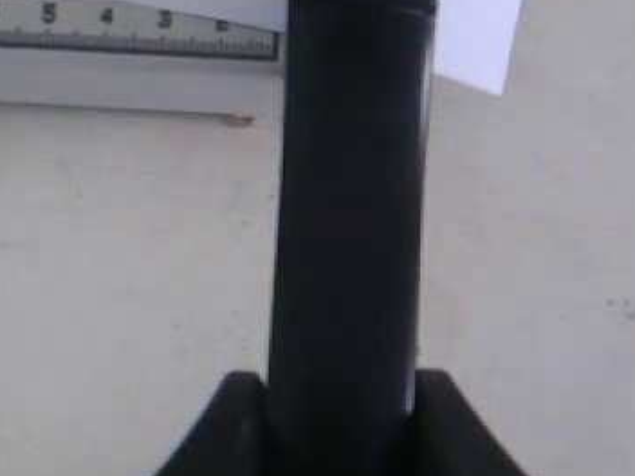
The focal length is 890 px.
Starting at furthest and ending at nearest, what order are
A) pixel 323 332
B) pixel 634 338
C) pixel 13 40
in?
1. pixel 634 338
2. pixel 13 40
3. pixel 323 332

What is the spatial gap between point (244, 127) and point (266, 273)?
0.032 metres

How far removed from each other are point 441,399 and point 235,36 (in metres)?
0.080

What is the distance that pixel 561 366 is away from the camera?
0.607 feet

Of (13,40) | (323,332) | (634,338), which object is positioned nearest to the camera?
(323,332)

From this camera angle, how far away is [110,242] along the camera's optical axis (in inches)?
7.50

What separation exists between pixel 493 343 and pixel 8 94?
4.38 inches

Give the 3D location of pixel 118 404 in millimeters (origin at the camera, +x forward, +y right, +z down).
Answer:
(187, -41, 34)

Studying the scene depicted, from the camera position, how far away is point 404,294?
10.0 cm

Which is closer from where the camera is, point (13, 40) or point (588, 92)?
point (13, 40)

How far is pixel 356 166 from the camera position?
0.100m

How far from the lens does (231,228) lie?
190mm

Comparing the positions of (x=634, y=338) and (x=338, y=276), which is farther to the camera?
(x=634, y=338)

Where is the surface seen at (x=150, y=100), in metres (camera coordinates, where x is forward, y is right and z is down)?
(0.178, -0.033, -0.028)

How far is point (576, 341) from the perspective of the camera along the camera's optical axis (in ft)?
0.608

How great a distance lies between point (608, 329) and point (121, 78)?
0.110 meters

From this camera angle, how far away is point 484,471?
0.087 meters

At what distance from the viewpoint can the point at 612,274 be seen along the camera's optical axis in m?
0.186

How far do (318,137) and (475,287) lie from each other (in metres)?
0.095

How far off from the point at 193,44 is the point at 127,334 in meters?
0.066

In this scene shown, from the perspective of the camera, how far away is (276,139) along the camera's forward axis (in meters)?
0.191

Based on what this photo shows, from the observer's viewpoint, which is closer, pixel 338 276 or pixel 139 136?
pixel 338 276

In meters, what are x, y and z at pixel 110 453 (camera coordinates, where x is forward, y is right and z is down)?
(0.186, -0.042, 0.044)
